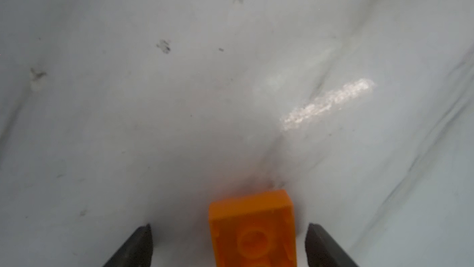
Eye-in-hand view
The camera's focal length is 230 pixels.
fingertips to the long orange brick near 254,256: 1.6 centimeters
